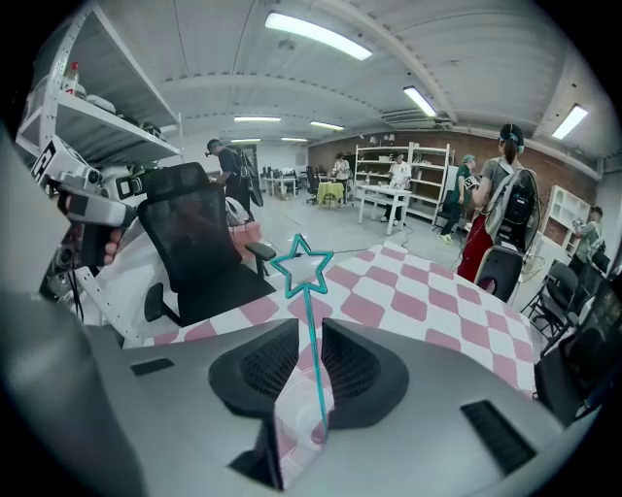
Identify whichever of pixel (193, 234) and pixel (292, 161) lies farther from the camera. pixel (292, 161)
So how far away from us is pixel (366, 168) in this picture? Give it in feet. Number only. 14.8
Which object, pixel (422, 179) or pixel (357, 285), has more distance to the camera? pixel (422, 179)
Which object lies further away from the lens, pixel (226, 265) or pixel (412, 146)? pixel (412, 146)
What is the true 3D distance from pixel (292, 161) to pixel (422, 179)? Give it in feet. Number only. 15.6
